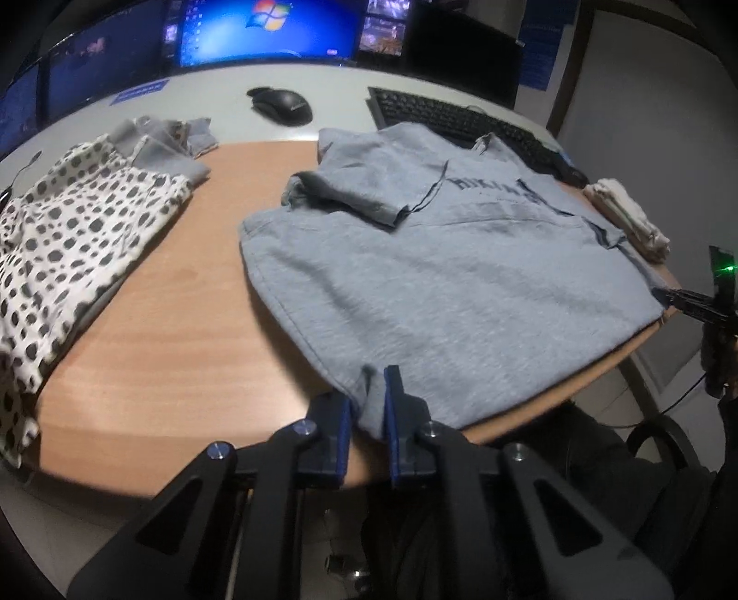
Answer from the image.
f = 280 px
deeper object, point x=292, y=465 vs point x=171, y=236: point x=171, y=236
Distance (point x=131, y=338, point x=171, y=236): 3.6 inches
camera-to-point x=131, y=338 distance: 4.6 inches
straight-line distance point x=292, y=465 to point x=595, y=204: 28.3 inches
point x=179, y=185 camera range: 7.3 inches
point x=595, y=204 or point x=364, y=129 farther away: point x=595, y=204
